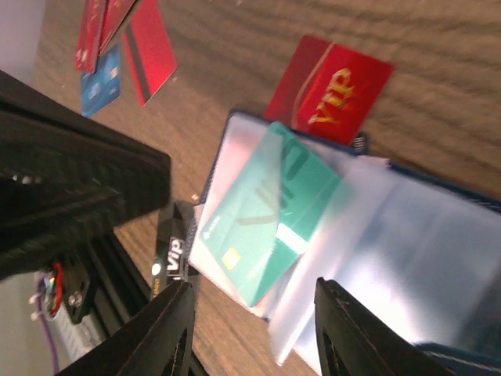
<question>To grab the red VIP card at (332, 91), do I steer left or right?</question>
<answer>Right.</answer>
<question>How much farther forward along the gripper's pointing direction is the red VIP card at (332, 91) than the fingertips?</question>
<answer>84 mm.</answer>
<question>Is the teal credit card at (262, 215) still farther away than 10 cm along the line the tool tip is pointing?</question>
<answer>Nope.</answer>
